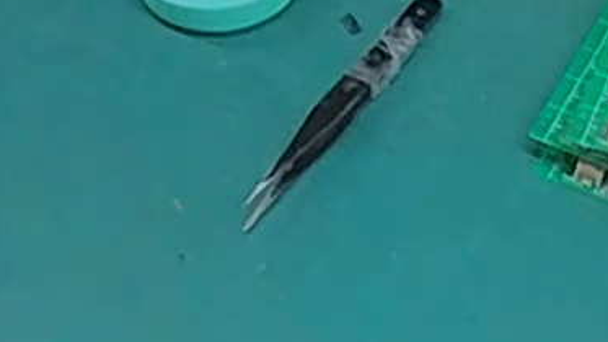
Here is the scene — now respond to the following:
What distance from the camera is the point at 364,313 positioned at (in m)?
0.320

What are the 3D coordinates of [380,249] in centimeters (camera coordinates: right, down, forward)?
(2.3, 2.4, 33.4)

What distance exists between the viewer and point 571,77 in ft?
1.168

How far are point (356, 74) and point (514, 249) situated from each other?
80 mm

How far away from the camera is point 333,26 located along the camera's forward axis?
0.393m

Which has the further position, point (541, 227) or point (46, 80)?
point (46, 80)

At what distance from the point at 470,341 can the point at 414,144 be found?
0.073 metres

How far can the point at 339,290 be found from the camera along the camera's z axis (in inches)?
12.80

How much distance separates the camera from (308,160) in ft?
1.157

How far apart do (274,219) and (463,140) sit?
0.069m

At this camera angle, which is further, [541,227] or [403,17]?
[403,17]

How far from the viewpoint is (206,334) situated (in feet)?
1.048

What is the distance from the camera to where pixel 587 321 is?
1.036 feet

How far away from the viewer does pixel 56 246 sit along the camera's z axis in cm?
34.2

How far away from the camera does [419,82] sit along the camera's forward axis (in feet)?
1.220

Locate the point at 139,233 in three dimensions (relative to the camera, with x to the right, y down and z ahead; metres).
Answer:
(-0.052, 0.020, 0.342)

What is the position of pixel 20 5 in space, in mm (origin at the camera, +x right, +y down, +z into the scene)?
(-109, -63, 404)

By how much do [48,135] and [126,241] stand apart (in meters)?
0.052

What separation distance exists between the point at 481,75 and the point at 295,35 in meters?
0.070

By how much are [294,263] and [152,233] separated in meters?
0.047
